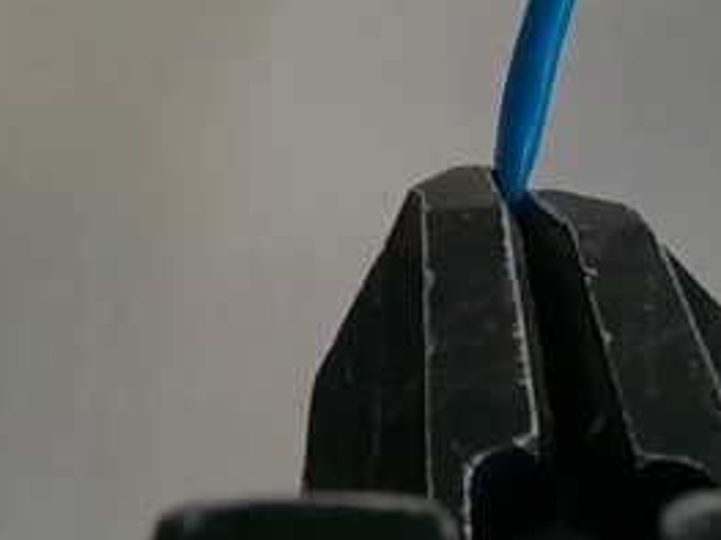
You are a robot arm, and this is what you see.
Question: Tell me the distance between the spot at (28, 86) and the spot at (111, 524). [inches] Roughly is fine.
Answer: roughly 2 in

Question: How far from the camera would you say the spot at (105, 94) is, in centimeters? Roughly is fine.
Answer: roughly 14 cm

